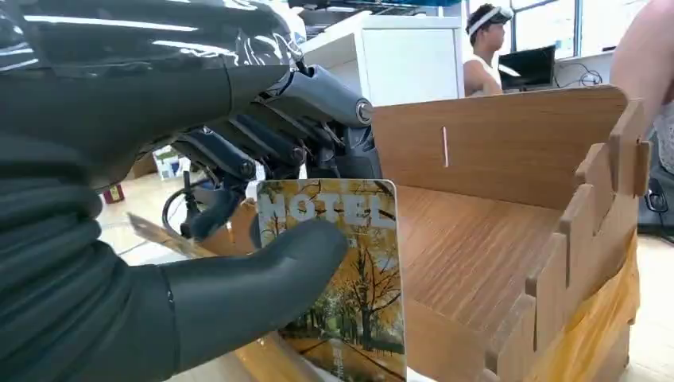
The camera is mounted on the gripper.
1. Camera-to-pixel x=604, y=66 range? Roughly is fine. Tell me briefly.
Somewhere near 2005 millimeters.
2. What's the distance between pixel x=577, y=145 and pixel x=547, y=95? Roughly is fine. Tell me briefly.
32 millimeters or so.
3. Depth of pixel x=505, y=103 from the viewer? Roughly is fine. Tell me briefly.
About 211 millimeters from the camera.
4. Is pixel x=592, y=112 at less than 100 millimeters from the camera? Reply YES or NO.
NO
5. closer one? pixel x=470, y=104 / pixel x=577, y=145
Answer in a sentence.
The closer one is pixel x=577, y=145.
6. Depth estimate for pixel x=510, y=116, please. Roughly is fine. Tell me briefly.
Roughly 210 millimeters from the viewpoint.
7. depth of pixel x=547, y=95
Roughly is fine. Answer in a sentence.
It's 190 millimeters away.
